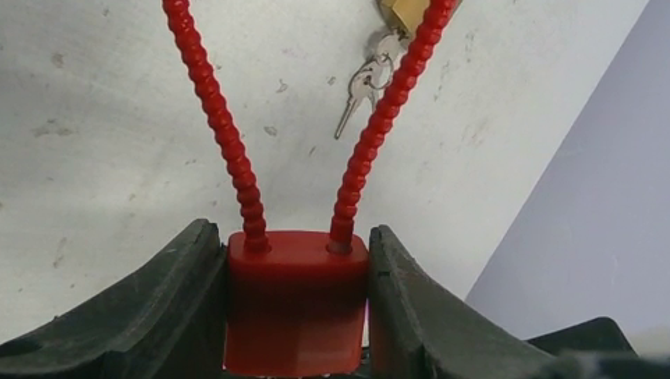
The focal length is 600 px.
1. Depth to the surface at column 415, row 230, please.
approximately 518 millimeters
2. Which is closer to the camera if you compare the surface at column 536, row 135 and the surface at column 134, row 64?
the surface at column 134, row 64
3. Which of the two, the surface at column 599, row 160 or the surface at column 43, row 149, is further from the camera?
the surface at column 599, row 160
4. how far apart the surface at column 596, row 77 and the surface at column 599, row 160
approximately 112 millimeters
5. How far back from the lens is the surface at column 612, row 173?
approximately 743 millimeters
